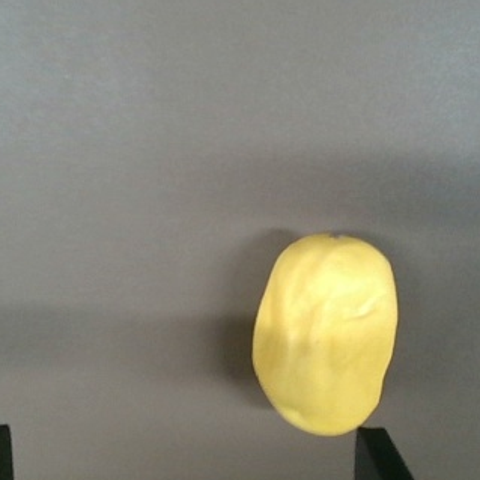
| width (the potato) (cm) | 5 |
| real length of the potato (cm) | 8 |
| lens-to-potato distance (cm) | 22 |
